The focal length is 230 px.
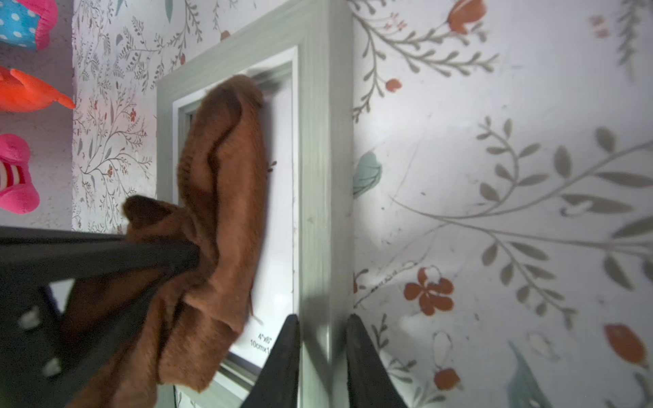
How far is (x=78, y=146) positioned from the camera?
35.8cm

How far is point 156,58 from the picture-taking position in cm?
21.0

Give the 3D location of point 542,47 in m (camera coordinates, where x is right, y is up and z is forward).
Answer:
(0.067, 0.043, 0.069)

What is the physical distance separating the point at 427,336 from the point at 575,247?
0.175 feet

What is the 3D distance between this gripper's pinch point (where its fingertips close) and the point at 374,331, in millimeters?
22

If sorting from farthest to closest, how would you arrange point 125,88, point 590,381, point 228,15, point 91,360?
1. point 125,88
2. point 228,15
3. point 91,360
4. point 590,381

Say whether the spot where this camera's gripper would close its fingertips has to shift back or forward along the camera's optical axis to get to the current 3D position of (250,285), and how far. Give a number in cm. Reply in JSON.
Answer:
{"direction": "forward", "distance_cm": 2.9}

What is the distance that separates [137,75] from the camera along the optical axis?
23.4cm

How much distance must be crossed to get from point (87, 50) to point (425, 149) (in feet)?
1.588

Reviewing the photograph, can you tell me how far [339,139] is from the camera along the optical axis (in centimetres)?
9.8

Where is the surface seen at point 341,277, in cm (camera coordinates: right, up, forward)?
(0.8, -3.1, 9.7)

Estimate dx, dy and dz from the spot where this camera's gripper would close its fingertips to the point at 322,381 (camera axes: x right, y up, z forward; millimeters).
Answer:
(-1, -18, -2)

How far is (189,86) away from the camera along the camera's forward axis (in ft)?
0.515

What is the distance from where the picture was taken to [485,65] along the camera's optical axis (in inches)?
3.03

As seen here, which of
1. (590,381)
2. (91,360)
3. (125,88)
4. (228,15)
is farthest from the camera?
(125,88)

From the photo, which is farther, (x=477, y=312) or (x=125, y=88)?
(x=125, y=88)

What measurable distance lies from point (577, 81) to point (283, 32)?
11.1 centimetres

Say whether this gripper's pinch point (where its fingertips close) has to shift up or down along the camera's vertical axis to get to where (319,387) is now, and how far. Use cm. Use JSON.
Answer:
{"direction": "down", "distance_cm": 2.1}

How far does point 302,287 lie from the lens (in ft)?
0.326

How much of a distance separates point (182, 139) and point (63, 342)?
11.9cm

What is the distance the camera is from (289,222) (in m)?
0.113

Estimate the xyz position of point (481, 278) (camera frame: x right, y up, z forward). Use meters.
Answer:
(0.054, -0.025, 0.078)

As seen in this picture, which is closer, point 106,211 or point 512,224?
point 512,224

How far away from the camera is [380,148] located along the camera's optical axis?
0.315ft

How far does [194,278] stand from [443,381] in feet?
0.398

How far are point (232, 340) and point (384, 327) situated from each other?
8.3 centimetres

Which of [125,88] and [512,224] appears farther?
[125,88]
